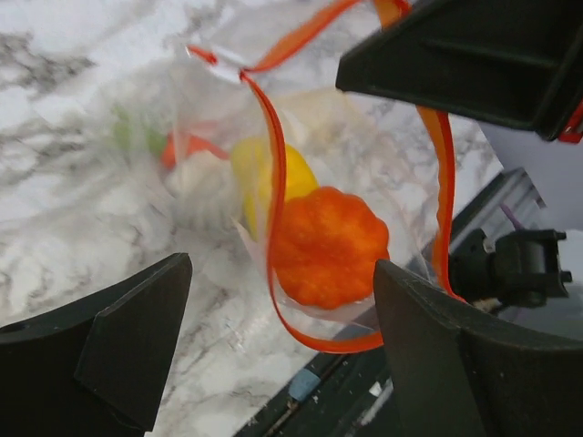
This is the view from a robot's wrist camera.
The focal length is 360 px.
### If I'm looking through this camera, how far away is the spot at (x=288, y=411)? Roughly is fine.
363 mm

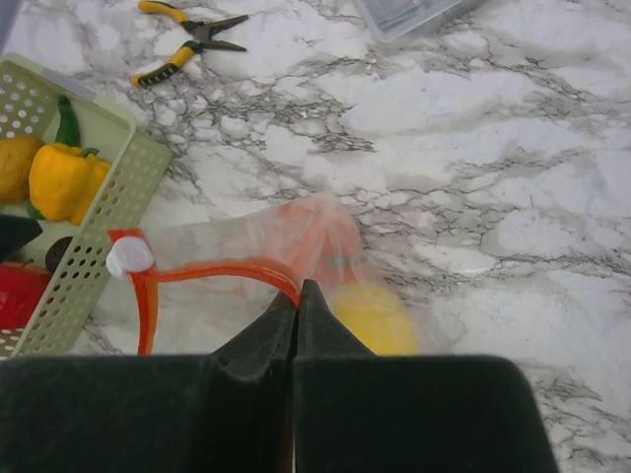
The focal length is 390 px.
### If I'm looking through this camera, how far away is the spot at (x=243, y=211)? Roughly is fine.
431 mm

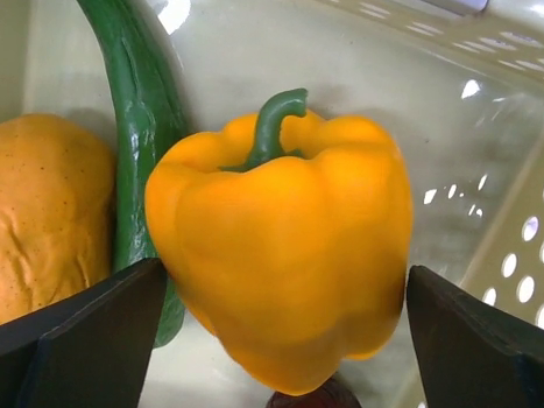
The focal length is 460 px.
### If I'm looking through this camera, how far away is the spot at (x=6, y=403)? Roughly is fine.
73 mm

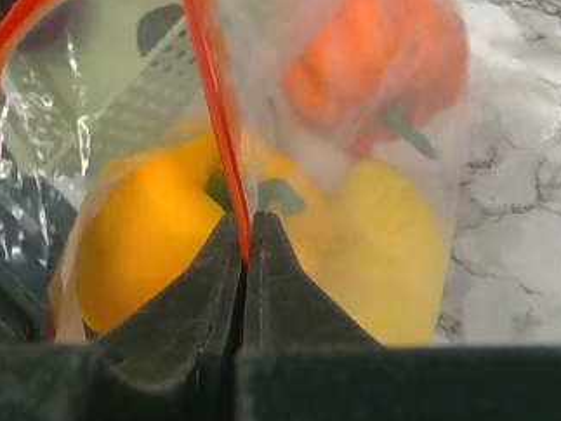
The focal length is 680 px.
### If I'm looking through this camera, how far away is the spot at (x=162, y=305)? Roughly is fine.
94 mm

